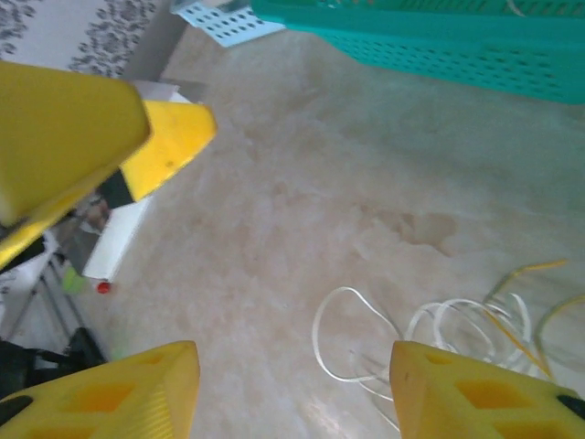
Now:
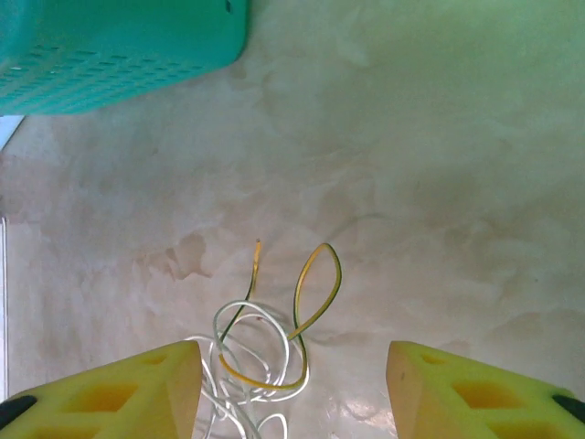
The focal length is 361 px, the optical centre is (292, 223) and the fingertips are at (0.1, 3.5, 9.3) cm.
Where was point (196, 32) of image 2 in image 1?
out of view
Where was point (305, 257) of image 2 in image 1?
[579, 290]
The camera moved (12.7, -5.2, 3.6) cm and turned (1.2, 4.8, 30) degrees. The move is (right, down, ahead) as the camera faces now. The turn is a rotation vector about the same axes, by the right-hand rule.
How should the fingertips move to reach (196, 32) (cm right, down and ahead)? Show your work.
Same point in image 1: out of view, so can't triangulate
Depth by eye ~ 15.5 cm
Right of the camera = (x - centre x) * depth / focal length = (196 - 292) * 15.5 / 361 = -4.1 cm
Down from the camera = (y - centre y) * depth / focal length = (32 - 223) * 15.5 / 361 = -8.2 cm
Offset = (right, down, depth) - fingertips = (-4.1, -8.2, 15.5) - (0.1, 3.5, 9.3) = (-4.2, -11.7, 6.2) cm
If I closed now, would that point be between the fingertips? no
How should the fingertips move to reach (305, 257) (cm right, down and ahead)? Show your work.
Same point in image 1: (579, 290)
Lens distortion: small
With the camera's turn undone = (579, 290) rotated by (-1.2, -4.8, -30) degrees = (531, 157)
Disparity in x = 531 - 305 = 226 px
Pixels from centre = 531 - 292 = 239 px
Depth = (focal length * move right - pixels from centre * move ahead) / disparity = (361 * 12.7 - 239 * 3.6) / 226 = (4584.7 - 860.4) / 226 = 3724.3 / 226 = 16.5 cm
Right of the camera = (x - centre x) * depth / focal length = (305 - 292) * 16.5 / 361 = 0.6 cm
Down from the camera = (y - centre y) * depth / focal length = (257 - 223) * 16.5 / 361 = 1.6 cm
Offset = (right, down, depth) - fingertips = (0.6, 1.6, 16.5) - (0.1, 3.5, 9.3) = (0.5, -1.9, 7.2) cm
If I closed now, would that point be between the fingertips? no
